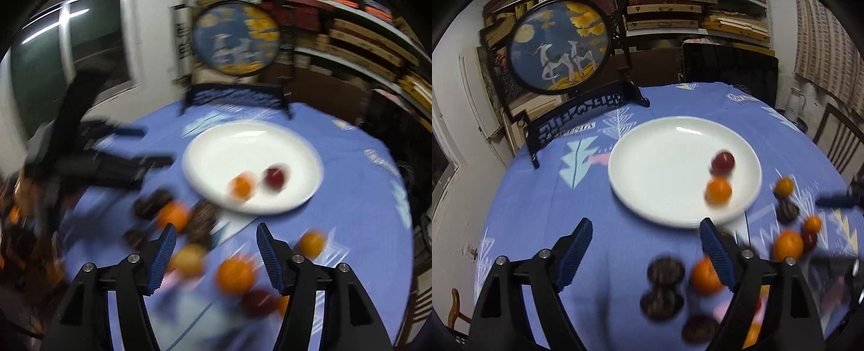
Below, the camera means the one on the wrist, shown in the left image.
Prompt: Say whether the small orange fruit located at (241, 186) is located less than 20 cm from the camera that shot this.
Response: No

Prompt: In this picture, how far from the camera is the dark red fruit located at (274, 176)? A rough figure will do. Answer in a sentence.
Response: The range from the camera to the dark red fruit located at (274, 176) is 25 cm.

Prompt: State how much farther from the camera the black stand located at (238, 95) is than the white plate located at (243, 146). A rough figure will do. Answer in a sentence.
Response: The difference in camera distance, the black stand located at (238, 95) minus the white plate located at (243, 146), is 17 cm.

